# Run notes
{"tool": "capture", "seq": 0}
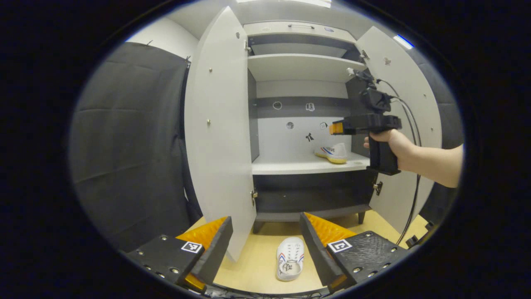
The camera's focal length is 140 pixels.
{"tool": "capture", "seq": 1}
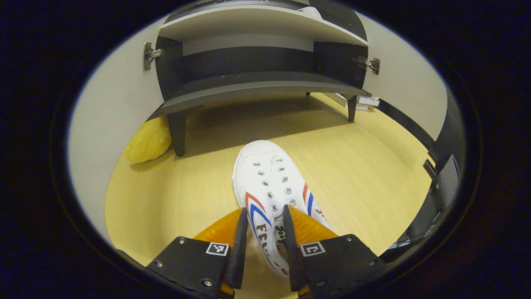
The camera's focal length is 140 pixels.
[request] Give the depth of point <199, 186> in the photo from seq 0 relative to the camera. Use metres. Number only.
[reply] 0.152
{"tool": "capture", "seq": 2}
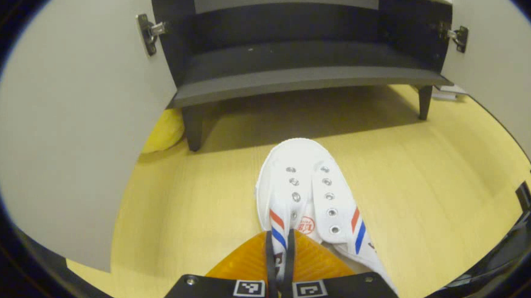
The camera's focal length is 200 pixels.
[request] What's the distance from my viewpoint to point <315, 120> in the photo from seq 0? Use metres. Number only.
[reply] 0.609
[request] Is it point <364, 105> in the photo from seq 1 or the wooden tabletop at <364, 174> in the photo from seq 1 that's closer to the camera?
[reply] wooden tabletop at <364, 174> in the photo from seq 1
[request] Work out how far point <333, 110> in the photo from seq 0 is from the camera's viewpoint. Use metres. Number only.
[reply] 0.583
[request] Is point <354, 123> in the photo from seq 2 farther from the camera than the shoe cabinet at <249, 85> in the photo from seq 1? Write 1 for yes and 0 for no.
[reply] 1
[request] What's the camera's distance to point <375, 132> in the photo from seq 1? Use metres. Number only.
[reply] 0.300
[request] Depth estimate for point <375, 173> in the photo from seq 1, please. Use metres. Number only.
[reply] 0.195
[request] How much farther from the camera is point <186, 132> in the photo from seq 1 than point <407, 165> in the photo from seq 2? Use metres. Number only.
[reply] 0.054
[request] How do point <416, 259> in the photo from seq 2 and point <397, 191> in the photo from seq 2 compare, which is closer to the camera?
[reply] point <416, 259> in the photo from seq 2
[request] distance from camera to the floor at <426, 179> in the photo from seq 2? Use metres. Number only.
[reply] 0.202
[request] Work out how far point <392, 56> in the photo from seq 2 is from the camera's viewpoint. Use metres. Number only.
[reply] 0.243
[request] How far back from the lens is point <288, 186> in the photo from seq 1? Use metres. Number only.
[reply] 0.153
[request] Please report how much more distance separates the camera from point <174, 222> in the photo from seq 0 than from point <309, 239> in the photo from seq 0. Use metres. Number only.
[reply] 0.584
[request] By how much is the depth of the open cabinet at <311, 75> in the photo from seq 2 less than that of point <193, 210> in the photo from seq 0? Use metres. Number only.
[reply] 0.638
